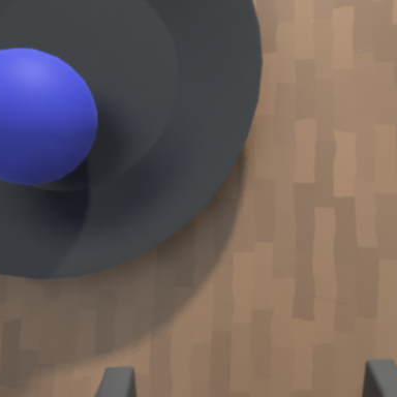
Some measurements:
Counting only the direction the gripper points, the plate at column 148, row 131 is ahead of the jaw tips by 0.148 m.
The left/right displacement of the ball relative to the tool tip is 0.092 m left.
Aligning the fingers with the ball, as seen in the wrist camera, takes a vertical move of 0.066 m up.
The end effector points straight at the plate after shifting 0.046 m left and 0.047 m up.
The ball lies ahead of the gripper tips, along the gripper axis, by 0.094 m.
